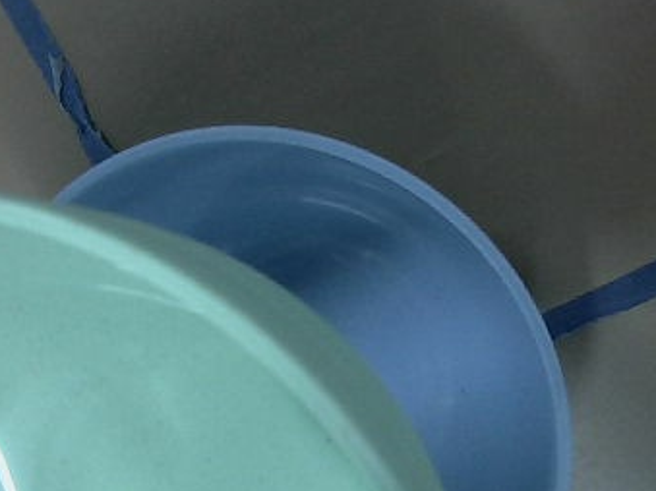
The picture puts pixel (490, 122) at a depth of 10.7 inches.
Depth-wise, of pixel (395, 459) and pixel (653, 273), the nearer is pixel (395, 459).
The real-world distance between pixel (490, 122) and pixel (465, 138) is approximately 0.3 inches.
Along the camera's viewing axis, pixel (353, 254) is 11.1 inches out.
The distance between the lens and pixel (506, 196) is 10.8 inches.
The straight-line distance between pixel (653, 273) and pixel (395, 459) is 6.0 inches.
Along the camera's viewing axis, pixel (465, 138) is 10.8 inches out.
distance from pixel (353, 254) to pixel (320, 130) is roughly 1.6 inches
